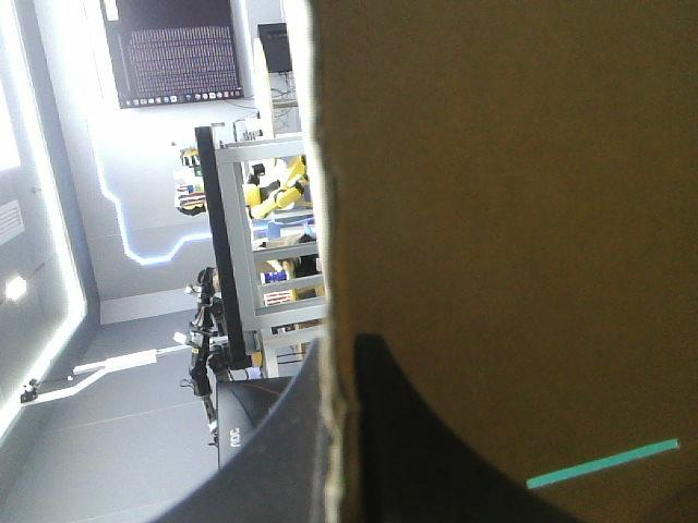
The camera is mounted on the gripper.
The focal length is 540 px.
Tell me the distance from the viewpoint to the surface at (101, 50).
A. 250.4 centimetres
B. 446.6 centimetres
B.
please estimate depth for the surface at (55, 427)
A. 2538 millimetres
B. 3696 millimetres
B.
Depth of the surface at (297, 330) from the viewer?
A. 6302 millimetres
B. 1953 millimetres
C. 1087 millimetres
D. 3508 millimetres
B.
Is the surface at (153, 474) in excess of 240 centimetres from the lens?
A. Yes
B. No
A.
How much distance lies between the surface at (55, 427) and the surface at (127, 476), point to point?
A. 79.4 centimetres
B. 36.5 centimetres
A.
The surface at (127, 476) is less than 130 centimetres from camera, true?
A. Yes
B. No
B.
